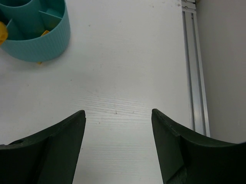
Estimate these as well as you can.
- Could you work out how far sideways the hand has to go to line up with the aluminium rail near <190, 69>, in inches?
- Right 7.5 in.
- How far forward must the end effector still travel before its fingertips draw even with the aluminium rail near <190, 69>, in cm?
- Around 23.6 cm.
